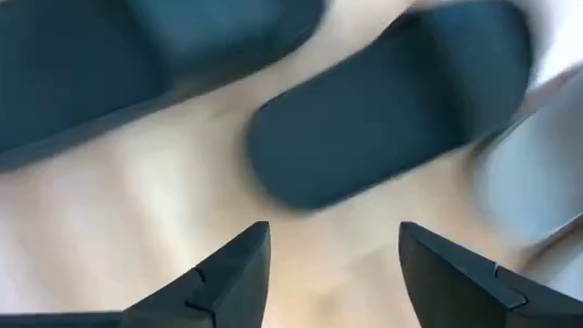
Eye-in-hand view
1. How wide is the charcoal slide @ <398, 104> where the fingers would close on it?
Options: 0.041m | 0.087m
0.087m
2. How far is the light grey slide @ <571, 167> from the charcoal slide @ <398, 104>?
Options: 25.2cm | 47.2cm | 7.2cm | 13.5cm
13.5cm
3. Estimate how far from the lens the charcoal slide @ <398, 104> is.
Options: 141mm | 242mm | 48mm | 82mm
242mm
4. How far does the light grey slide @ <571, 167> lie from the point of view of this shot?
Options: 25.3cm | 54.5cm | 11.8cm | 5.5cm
25.3cm
